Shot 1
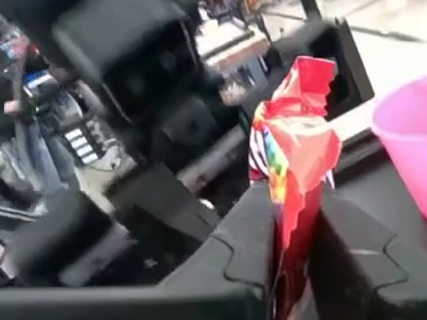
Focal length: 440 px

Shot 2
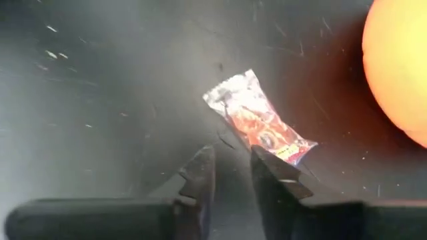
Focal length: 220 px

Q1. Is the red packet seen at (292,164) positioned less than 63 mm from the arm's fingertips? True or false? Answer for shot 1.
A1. True

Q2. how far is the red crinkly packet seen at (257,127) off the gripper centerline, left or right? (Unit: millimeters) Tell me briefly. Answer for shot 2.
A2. 20 mm to the right, approximately.

